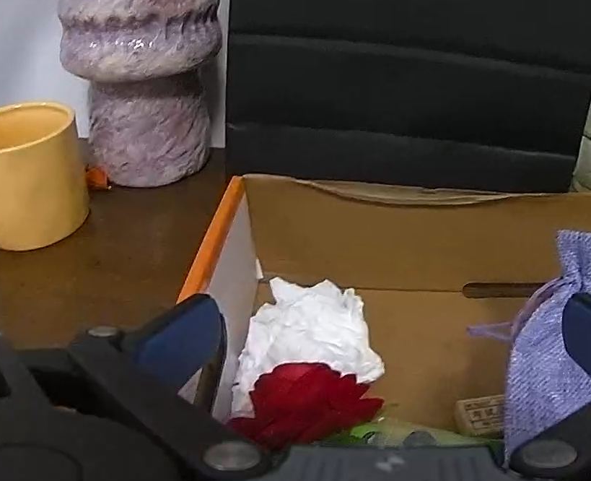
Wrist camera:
(1) Which would the camera see as farther away: the spot at (205, 82) or the spot at (541, 405)?
A) the spot at (205, 82)
B) the spot at (541, 405)
Solution: A)
(2) Which would the camera see as farther away: the spot at (216, 166) or the spot at (72, 235)?
A) the spot at (216, 166)
B) the spot at (72, 235)
Solution: A)
(3) Which would the camera see as farther away: the spot at (301, 397) or the spot at (357, 81)?
A) the spot at (357, 81)
B) the spot at (301, 397)
Solution: A)
(4) How far off is the spot at (472, 158) from whoever took this picture?
A) 7.4 inches
B) 14.2 inches
Solution: B)
(5) Please compute the straight-line distance between the spot at (72, 235) and the spot at (301, 397).
A) 14.9 inches
B) 9.7 inches
Solution: B)
